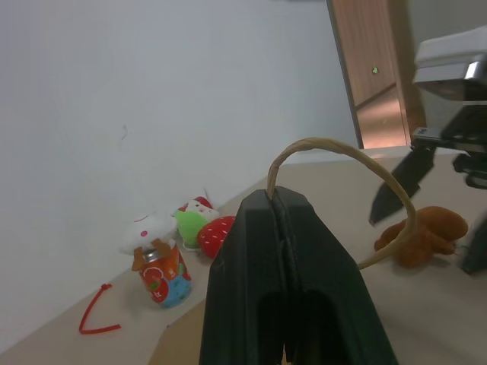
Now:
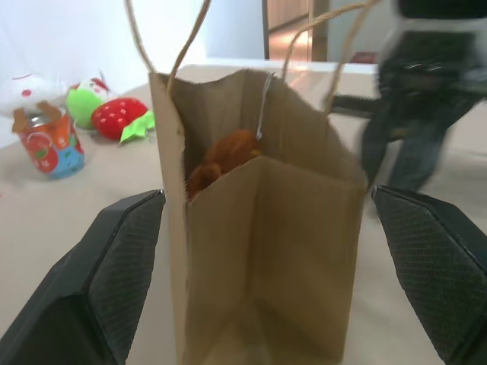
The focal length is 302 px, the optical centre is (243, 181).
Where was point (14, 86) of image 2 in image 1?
[135, 227]
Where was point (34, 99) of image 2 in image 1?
[149, 238]
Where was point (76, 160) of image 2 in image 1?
[184, 287]
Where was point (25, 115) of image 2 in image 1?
[142, 252]
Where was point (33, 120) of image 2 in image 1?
[148, 256]
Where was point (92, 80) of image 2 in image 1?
[197, 201]
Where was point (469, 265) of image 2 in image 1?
on the gripper
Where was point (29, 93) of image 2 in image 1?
[146, 233]
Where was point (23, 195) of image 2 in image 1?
[139, 325]
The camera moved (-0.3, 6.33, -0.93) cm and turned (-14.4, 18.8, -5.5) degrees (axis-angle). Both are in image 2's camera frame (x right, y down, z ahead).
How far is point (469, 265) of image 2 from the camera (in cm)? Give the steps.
Same point in image 1: it moves with the camera, so can't triangulate
Estimated depth ≈ 6.0 cm
